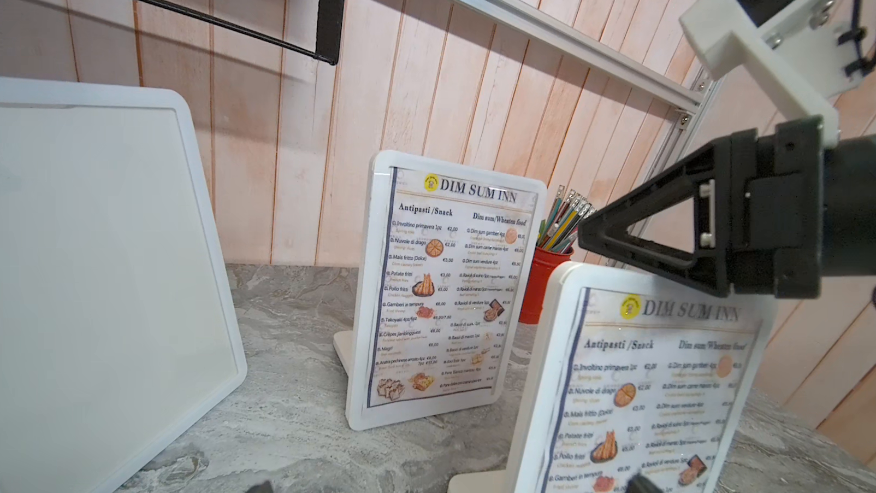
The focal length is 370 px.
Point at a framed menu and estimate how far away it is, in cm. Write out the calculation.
Location: (452, 218)
Opposite edges: (430, 414), (460, 165)
Apparent span = √((460 − 430)² + (414 − 165)²) = 251 px
Actual span ≈ 21.1 cm
Distance from the camera = focal length × actual span ÷ apparent span = 370 × 21.1 ÷ 251 = 31.1 cm
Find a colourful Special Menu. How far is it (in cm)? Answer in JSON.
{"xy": [660, 352], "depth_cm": 20.0}
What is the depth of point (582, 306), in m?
0.175
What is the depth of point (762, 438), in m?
0.486
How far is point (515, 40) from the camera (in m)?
0.559
